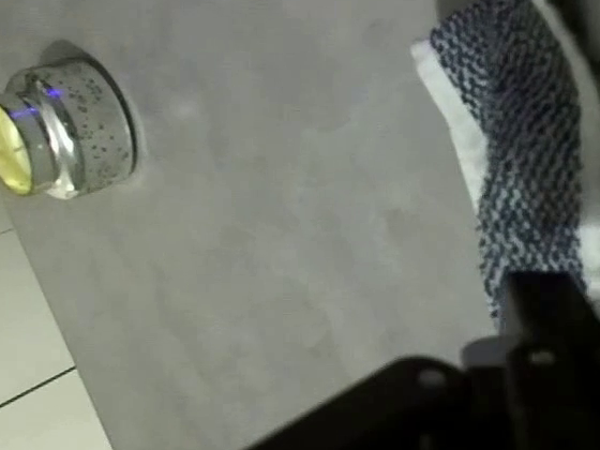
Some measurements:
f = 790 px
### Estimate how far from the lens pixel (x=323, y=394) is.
444 millimetres

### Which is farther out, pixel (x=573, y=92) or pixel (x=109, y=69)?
pixel (x=109, y=69)

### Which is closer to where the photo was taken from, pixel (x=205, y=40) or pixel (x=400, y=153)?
pixel (x=400, y=153)

